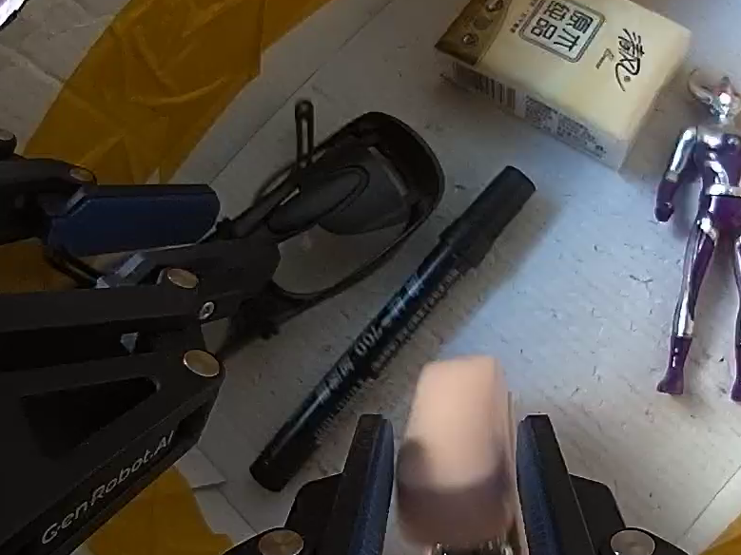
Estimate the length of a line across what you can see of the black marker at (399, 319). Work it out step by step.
Real size ≈ 14.0 cm
Edges: (259, 482), (524, 174)
Apparent size = √((524 − 259)² + (482 − 174)²) = 406 px
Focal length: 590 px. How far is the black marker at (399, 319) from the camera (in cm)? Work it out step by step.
Depth = focal length × real size / apparent size = 590 × 14.0 / 406 = 20.3 cm
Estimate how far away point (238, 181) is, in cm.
21.7
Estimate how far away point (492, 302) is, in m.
0.194
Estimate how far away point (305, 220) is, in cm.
15.9
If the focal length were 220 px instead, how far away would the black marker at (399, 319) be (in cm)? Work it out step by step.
Depth = focal length × real size / apparent size = 220 × 14.0 / 406 = 7.6 cm
